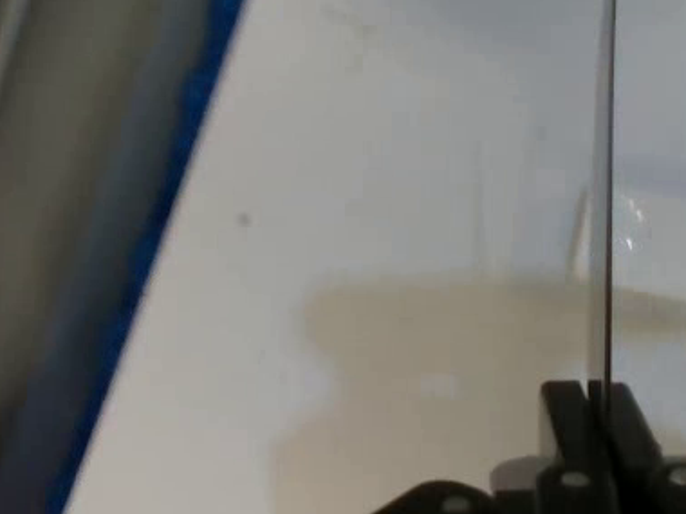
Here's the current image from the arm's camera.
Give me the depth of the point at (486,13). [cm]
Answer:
35.8 centimeters or so.
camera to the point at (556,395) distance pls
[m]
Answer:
0.176 meters.
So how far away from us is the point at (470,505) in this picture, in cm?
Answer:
The point at (470,505) sits about 13.2 centimeters away.
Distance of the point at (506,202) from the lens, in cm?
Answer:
Estimated at 35.4 centimeters.
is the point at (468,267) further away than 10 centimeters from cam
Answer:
Yes.
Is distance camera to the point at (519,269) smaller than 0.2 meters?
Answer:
No.
